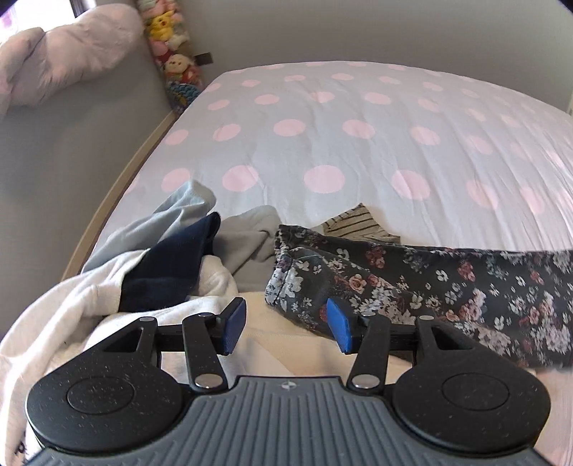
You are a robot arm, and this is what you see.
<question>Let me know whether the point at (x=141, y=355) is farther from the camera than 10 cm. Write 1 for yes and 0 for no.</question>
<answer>0</answer>
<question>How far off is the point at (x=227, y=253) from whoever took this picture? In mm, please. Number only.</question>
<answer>288</answer>
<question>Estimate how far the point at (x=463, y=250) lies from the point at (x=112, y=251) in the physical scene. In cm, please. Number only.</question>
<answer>43.1</answer>
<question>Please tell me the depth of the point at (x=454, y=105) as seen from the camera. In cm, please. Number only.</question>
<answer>55.8</answer>
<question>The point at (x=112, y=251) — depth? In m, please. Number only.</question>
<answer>0.249</answer>
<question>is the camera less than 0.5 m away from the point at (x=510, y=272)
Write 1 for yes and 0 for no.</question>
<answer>1</answer>
